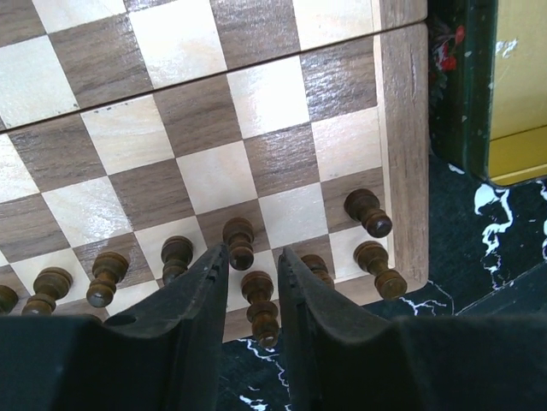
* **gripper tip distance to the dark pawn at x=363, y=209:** 5.8 centimeters
